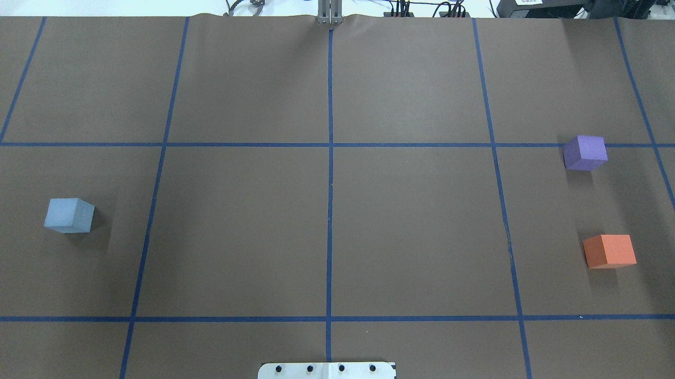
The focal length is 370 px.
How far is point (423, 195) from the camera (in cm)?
85.7
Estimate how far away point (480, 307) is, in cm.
76.9
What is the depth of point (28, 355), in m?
0.719
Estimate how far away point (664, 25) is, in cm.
104.4
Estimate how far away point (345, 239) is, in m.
0.820
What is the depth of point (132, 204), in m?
0.839
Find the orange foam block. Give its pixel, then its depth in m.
(601, 251), 0.764 m
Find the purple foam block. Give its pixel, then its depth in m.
(580, 153), 0.838 m
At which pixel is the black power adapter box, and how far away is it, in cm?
(507, 9), 114.1 cm
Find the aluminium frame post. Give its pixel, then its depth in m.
(329, 12), 0.986 m
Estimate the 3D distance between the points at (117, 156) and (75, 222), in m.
0.190
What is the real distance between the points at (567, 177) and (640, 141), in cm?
22.7
